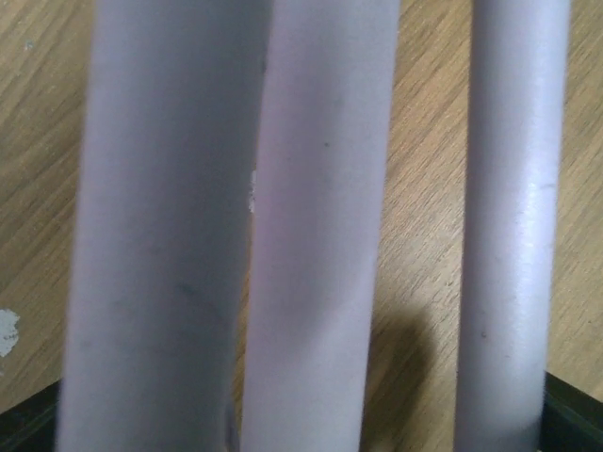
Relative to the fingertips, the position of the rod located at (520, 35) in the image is higher.
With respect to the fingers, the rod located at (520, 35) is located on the right.
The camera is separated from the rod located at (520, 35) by 2.4 inches.
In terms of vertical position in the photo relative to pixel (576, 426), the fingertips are further up.
